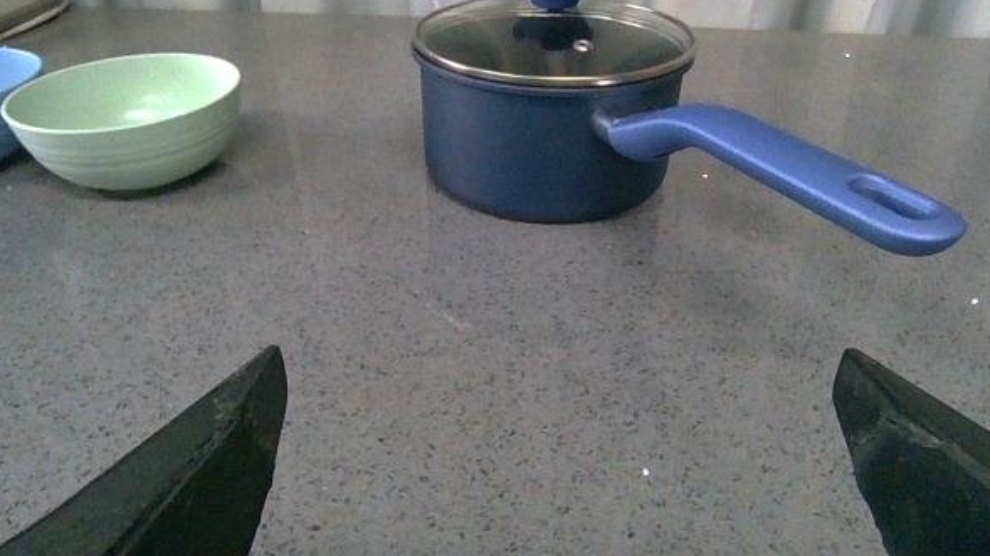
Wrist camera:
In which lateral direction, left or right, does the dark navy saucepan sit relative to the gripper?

right

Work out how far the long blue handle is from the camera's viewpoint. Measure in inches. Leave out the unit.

10

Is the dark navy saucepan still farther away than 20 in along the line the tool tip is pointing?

no

